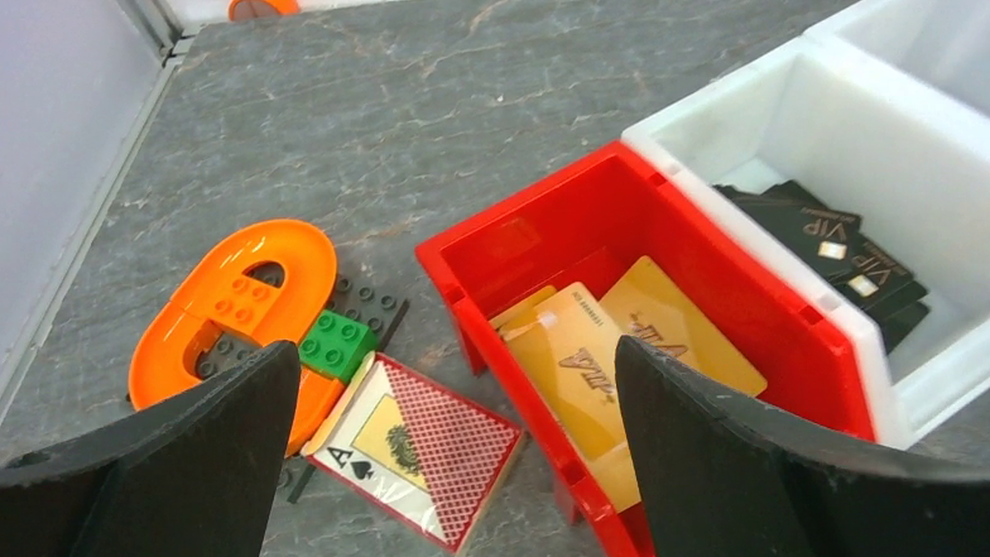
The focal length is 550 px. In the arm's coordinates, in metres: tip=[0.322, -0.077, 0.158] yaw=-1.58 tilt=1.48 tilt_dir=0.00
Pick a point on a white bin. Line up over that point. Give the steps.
White bin: pixel (813, 118)
Where the gripper would land: (499, 477)
Offset right in the image ~ 0.184 m
Offset up in the image ~ 0.173 m
Image right, in the arm's axes = (cos(yaw), sin(yaw)) = (cos(-1.58), sin(-1.58)) = (-0.009, -1.000)
Image up, in the arm's axes = (-sin(yaw), cos(yaw)) = (1.000, -0.009)
Move = offset right * image right + offset up * image up = 0.184 * (-0.009, -1.000) + 0.173 * (1.000, -0.009) = (0.171, -0.186) m
Target = tip + move = (0.322, -0.077) + (0.171, -0.186) = (0.493, -0.263) m
Length of the move = sqrt(0.171**2 + (-0.186)**2) = 0.253 m
Lined up before moving (within 0.02 m)? 0.253 >= 0.02, so no
